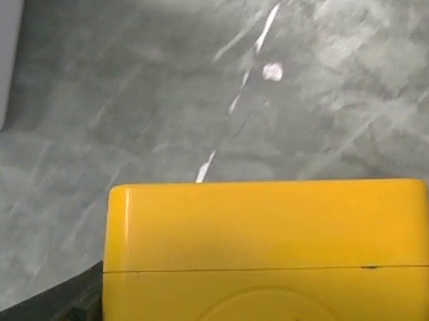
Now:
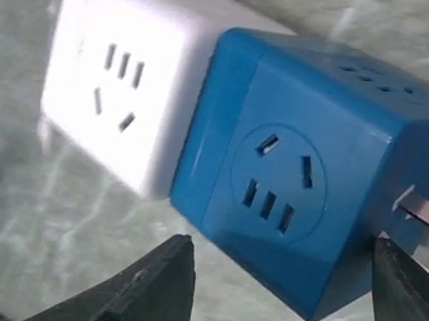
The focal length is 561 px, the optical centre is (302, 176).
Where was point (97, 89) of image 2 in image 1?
out of view
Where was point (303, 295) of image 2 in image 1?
moved
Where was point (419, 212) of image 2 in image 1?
out of view
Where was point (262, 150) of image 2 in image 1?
out of view
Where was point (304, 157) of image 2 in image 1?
out of view
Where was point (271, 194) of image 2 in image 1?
out of view
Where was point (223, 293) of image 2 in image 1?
out of view
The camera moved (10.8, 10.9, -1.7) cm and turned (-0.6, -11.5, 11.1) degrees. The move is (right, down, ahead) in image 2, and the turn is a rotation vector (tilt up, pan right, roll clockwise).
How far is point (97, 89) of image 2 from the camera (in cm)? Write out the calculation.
Same point in image 1: out of view, so can't triangulate
Estimated depth ~ 15.6 cm
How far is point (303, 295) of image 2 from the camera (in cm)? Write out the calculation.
Same point in image 1: it moved, so can't triangulate
Estimated depth ~ 13.2 cm
